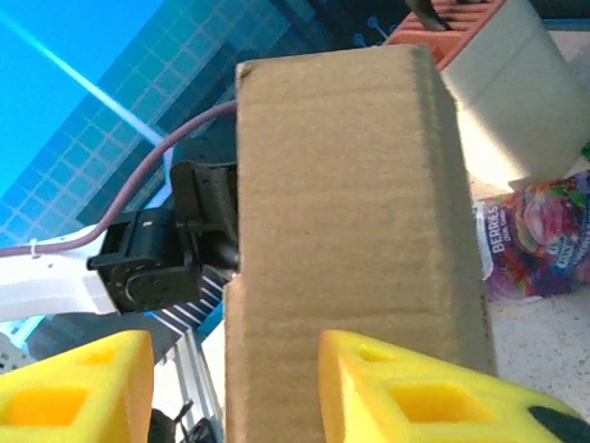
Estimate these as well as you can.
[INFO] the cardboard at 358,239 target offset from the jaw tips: Right by 0.027 metres, up by 0.010 metres and forward by 0.023 metres
